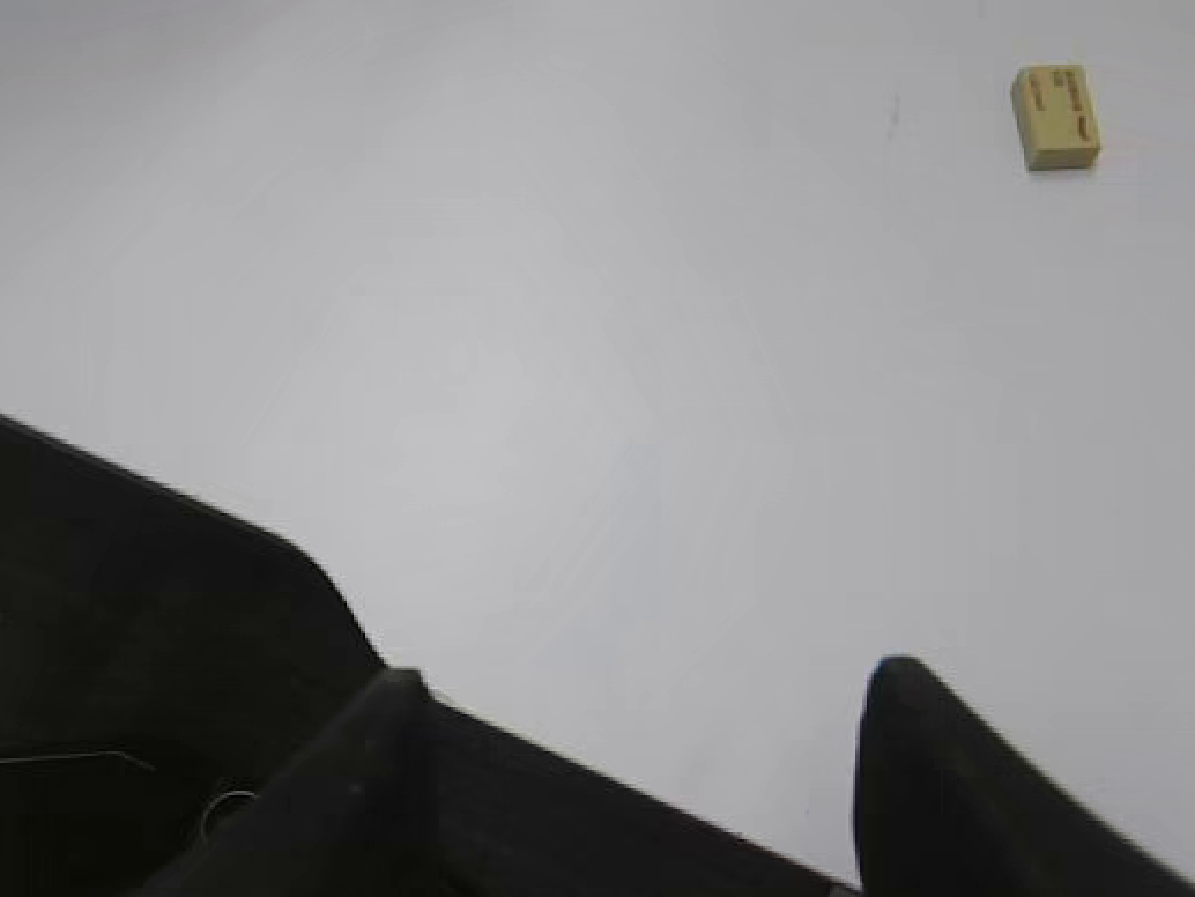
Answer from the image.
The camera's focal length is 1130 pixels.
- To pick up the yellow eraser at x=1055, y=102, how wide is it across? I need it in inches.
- Around 0.9 inches.
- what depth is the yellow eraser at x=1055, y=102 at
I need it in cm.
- Around 36.4 centimeters.
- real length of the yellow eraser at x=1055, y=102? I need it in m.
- Around 0.034 meters.
